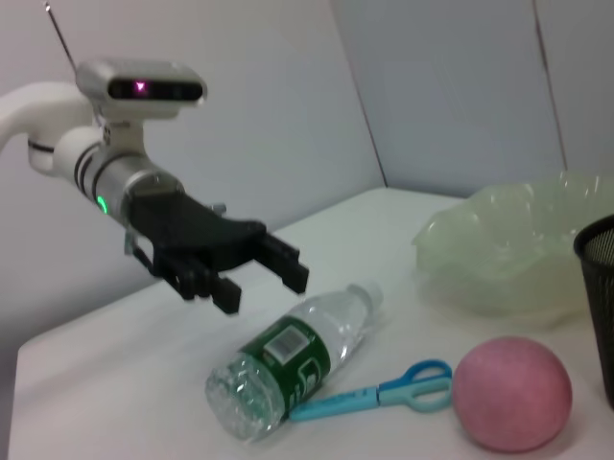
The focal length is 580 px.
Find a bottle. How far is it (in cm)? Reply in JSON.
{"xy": [273, 374], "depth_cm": 41.3}
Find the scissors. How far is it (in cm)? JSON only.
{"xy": [404, 390], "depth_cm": 41.9}
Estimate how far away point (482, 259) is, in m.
0.576
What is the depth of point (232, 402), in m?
0.415
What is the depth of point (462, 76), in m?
0.724
